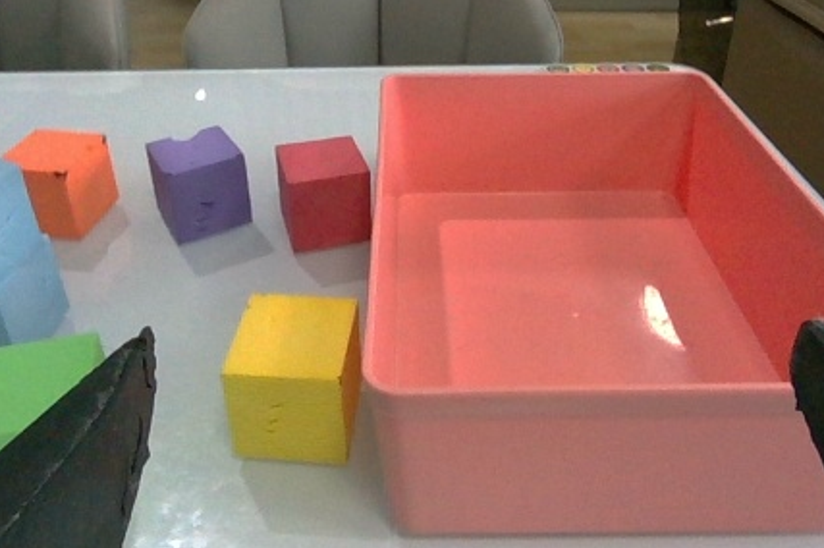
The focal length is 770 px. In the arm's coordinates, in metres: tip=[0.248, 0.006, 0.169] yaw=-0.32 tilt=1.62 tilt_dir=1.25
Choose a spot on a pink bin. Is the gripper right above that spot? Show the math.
Pink bin: pixel (591, 427)
Where the gripper would land: below the picture
Offset right in the picture: about 0.073 m
Offset up in the picture: about 0.154 m
Picture right, in the arm's axes = (cos(yaw), sin(yaw)) = (cos(-0.32), sin(-0.32)) = (0.949, -0.315)
Picture up, in the arm's axes = (-sin(yaw), cos(yaw)) = (0.315, 0.949)
Move = offset right * picture right + offset up * picture up = 0.073 * (0.949, -0.315) + 0.154 * (0.315, 0.949) = (0.118, 0.123) m
New position = tip + move = (0.248, 0.006) + (0.118, 0.123) = (0.366, 0.129) m
Length of the move = sqrt(0.118^2 + 0.123^2) = 0.170 m
Lined up (within 0.02 m)? 0.170 >= 0.02, so no
